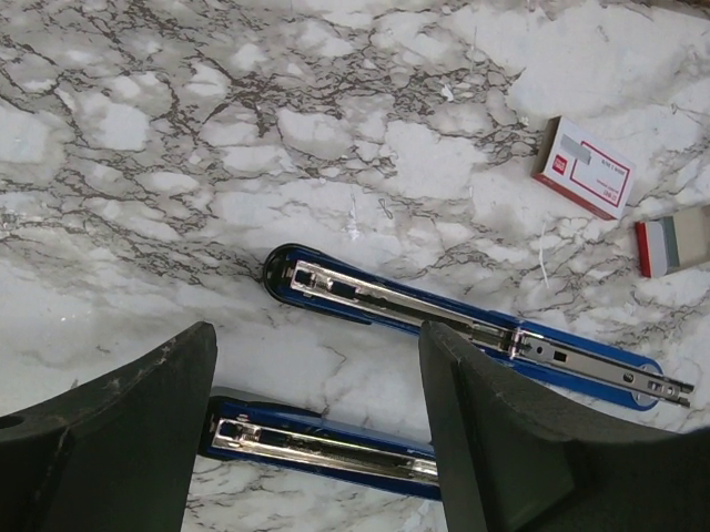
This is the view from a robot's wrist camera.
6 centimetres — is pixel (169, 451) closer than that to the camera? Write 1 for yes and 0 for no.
0
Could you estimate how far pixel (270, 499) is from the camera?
24.0 centimetres
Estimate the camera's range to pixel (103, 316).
21.1 centimetres
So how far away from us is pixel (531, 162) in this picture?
29.6 centimetres
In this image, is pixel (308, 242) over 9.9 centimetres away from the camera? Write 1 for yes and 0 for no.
1
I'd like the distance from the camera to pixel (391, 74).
26.1 centimetres
